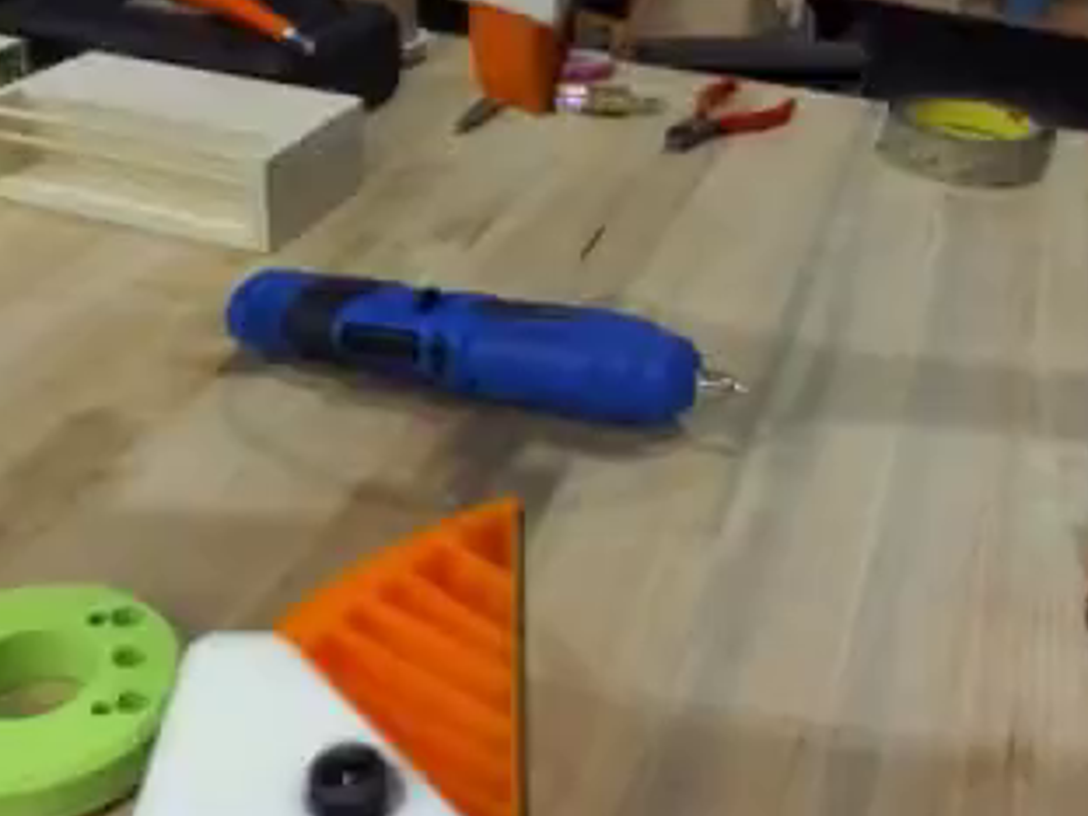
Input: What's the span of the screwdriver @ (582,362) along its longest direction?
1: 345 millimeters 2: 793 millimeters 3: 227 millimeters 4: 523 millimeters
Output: 3: 227 millimeters
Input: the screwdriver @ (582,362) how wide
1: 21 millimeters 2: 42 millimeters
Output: 2: 42 millimeters
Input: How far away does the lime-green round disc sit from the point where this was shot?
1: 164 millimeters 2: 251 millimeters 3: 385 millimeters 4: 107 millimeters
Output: 3: 385 millimeters
